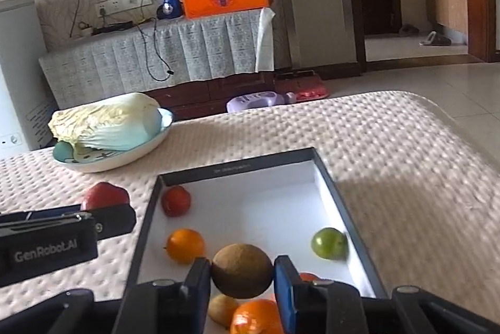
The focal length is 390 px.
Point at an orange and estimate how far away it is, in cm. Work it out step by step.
Pixel: (184, 245)
Edge pixels: (169, 256), (201, 235)
Size in pixels = sqrt((201 - 169)^2 + (256 - 235)^2) = 38 px
Actual size: about 3.4 cm
Distance = focal length * actual size / size in pixels = 390 * 3.4 / 38 = 34.9 cm
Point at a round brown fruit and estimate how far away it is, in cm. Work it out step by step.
Pixel: (243, 271)
Edge pixels: (242, 243), (242, 298)
Size in pixels = 298 - 243 = 55 px
Actual size: about 2.0 cm
Distance = focal length * actual size / size in pixels = 390 * 2.0 / 55 = 14.2 cm
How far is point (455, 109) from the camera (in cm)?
167.3
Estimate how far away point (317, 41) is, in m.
2.139
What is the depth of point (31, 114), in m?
1.869
